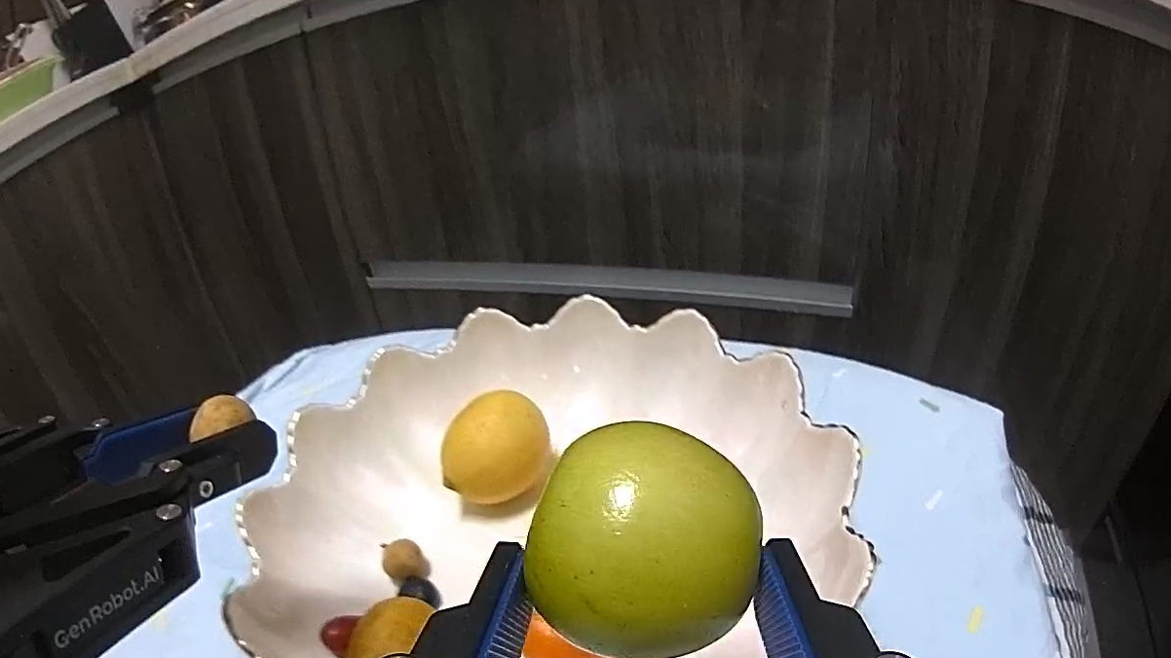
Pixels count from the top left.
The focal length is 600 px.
Width across the green apple, please. Give it in centimetres.
=> Close to 4 centimetres.
Which one is more distant from the lens: the lemon located at (495, 454) or the green apple?
=> The lemon, it's more distant.
Would the lemon located at (495, 454) make it through a 2 centimetres-wide passage? Reply YES or NO.
=> NO.
What is the Euclidean distance between the green apple located at (646, 528) and the lemon located at (495, 454) in centimetres?
=> Close to 20 centimetres.
